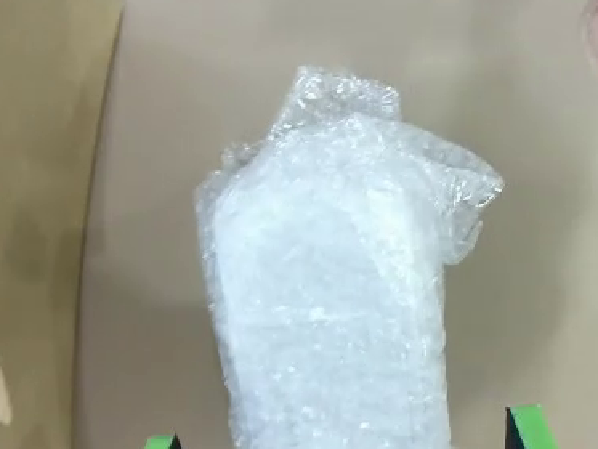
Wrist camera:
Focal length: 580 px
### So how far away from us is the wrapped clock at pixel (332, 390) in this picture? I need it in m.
0.134

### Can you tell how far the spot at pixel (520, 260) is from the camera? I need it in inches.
8.1

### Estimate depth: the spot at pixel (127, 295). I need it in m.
0.221

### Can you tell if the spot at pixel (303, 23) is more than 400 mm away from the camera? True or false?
False

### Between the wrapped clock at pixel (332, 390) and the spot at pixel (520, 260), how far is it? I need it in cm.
10.7

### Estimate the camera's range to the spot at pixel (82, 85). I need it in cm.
18.3

